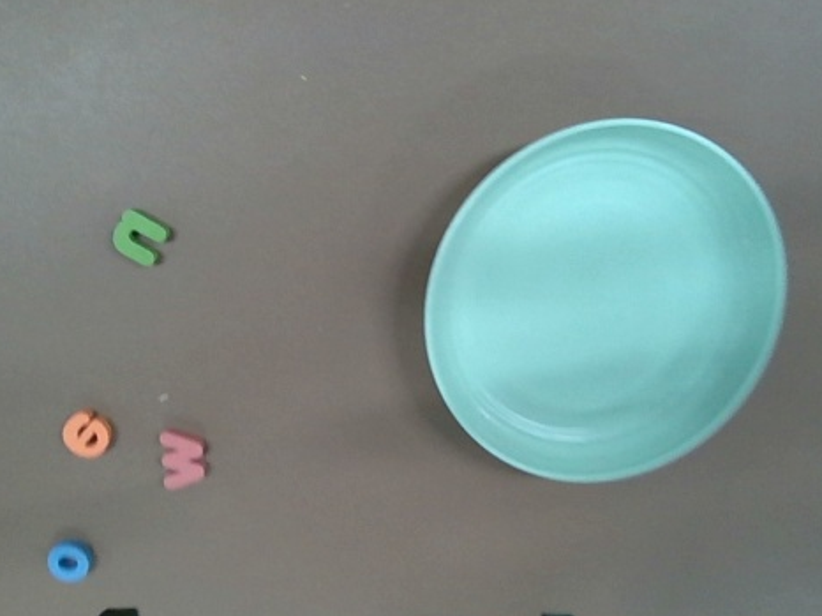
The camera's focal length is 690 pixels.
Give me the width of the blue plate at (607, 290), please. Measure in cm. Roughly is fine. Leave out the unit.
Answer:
20
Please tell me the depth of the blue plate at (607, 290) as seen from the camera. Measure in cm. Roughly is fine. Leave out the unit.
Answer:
38
